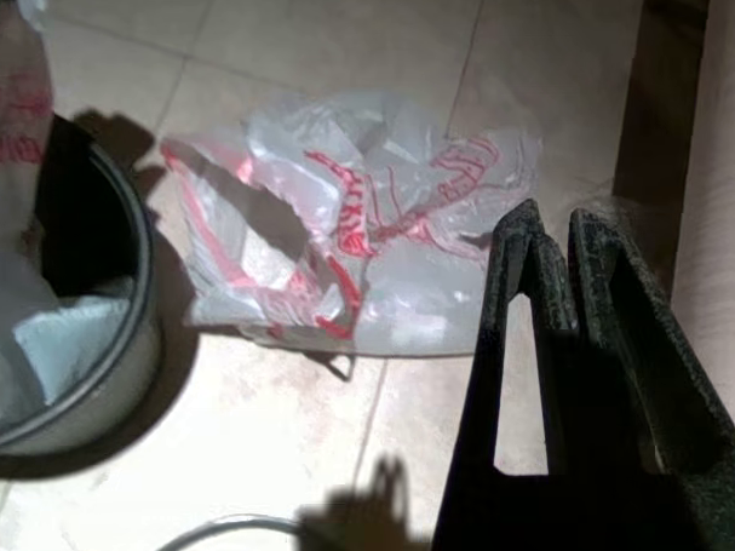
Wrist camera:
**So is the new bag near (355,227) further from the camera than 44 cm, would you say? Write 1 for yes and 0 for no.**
1

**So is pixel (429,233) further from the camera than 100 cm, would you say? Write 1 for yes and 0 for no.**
0

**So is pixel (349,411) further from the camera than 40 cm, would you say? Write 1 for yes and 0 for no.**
1

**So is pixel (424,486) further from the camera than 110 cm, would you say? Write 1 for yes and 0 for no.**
0

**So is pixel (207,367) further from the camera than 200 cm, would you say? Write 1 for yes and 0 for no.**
0

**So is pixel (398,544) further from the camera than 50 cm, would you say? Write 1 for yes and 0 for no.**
1

